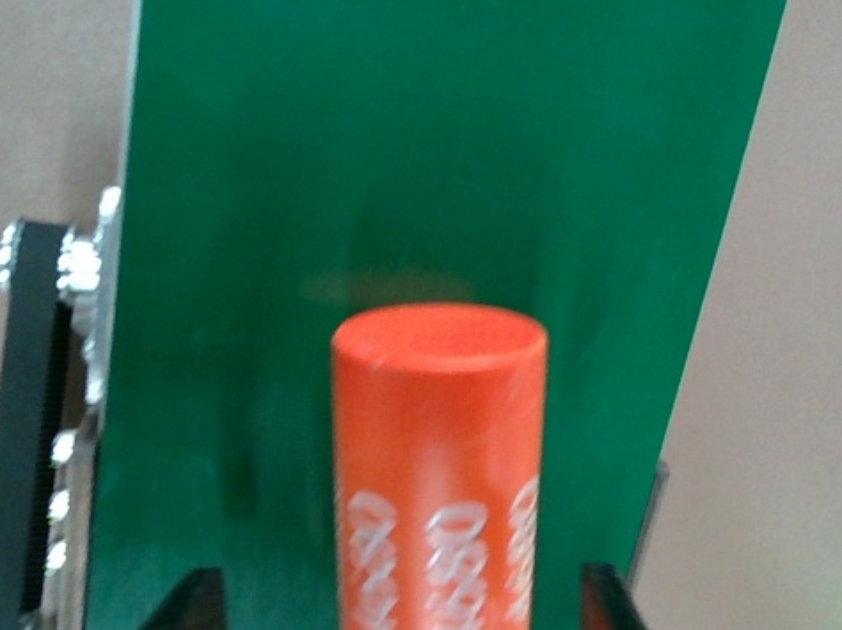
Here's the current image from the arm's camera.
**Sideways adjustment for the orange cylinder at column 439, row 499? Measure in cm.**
right by 0.8 centimeters

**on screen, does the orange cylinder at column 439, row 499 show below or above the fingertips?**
above

